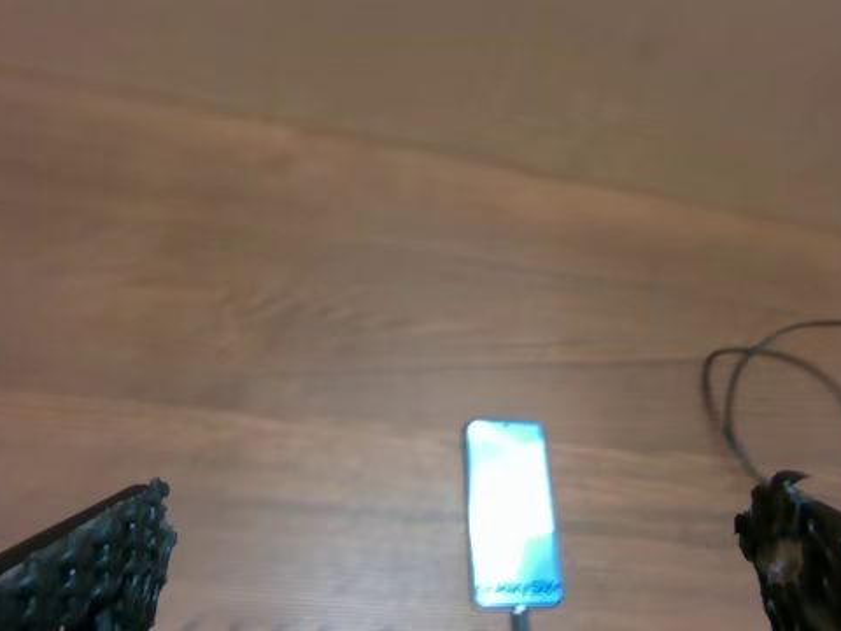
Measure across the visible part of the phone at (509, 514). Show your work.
True size ≈ 7.6 cm
Opposite edges: (469, 517), (553, 511)
Apparent size = √((553 − 469)² + (517 − 511)²) = 84 px
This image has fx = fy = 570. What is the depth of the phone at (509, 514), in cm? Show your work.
Distance = focal length × true size / apparent size = 570 × 7.6 / 84 = 51.6 cm
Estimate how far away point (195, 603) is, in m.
0.41
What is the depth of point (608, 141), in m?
0.71
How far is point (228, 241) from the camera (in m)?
0.58
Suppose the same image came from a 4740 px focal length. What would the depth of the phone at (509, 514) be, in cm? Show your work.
Distance = focal length × true size / apparent size = 4740 × 7.6 / 84 = 428.9 cm
